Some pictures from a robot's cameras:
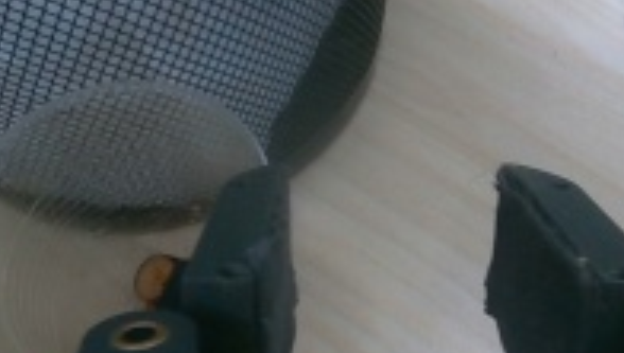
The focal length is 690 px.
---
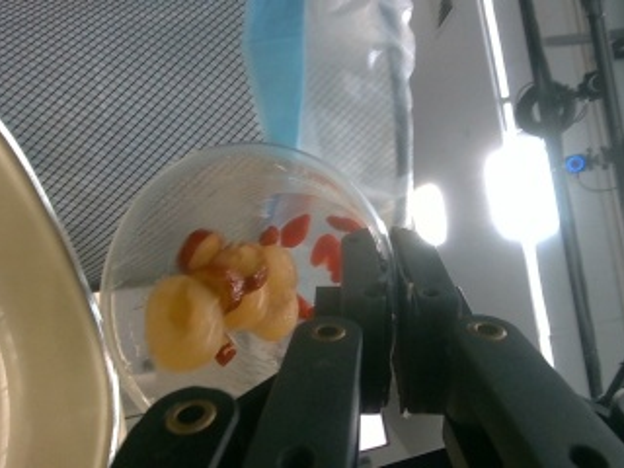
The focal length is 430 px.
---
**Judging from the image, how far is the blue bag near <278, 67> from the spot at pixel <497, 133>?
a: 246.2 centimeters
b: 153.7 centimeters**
b

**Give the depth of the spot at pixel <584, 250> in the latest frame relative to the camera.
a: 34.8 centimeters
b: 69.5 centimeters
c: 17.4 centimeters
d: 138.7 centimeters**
d

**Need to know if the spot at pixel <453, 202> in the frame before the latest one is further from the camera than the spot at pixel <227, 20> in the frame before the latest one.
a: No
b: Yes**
b

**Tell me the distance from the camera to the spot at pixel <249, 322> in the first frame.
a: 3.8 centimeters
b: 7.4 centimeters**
b

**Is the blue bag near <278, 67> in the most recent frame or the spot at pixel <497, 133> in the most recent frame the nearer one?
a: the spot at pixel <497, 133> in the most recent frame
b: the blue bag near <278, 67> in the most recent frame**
b

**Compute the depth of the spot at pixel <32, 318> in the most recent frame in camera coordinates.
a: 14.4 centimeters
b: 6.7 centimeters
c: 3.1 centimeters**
a

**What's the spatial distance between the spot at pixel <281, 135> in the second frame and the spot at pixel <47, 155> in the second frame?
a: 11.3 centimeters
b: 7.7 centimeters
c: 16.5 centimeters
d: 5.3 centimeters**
a

